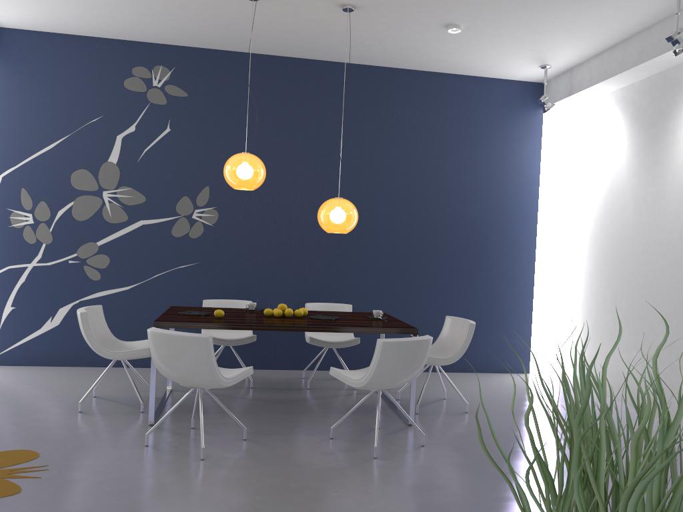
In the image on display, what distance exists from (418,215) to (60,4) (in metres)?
4.18

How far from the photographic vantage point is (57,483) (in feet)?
10.9

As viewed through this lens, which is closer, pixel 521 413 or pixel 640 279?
pixel 521 413

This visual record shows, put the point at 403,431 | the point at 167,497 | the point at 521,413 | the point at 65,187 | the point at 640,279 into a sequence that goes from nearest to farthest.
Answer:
the point at 167,497
the point at 403,431
the point at 521,413
the point at 640,279
the point at 65,187

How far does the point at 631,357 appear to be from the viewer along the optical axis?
5.76 metres

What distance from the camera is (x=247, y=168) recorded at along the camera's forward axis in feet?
15.9

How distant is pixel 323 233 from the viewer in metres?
6.69

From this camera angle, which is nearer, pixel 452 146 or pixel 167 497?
pixel 167 497

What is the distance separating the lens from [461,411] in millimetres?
5277

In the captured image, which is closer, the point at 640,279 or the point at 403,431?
the point at 403,431

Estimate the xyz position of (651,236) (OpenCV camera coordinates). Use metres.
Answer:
(2.91, -0.18, 5.55)

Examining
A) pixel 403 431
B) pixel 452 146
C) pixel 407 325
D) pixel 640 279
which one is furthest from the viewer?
pixel 452 146

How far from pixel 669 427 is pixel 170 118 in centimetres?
645

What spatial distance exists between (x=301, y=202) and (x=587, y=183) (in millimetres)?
3216

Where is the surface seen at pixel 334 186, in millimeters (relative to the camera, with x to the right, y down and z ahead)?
(-79, -789, 6695)

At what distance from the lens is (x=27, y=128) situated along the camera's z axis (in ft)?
20.2

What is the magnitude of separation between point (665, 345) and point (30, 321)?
6.23 meters

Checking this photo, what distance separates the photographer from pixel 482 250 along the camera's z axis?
7.01m

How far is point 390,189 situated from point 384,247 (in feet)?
2.20

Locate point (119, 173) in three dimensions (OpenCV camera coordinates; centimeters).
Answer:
(-237, -88, 631)

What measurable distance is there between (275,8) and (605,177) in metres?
3.81

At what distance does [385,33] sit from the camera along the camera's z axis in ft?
18.8

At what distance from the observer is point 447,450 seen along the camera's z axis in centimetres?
420
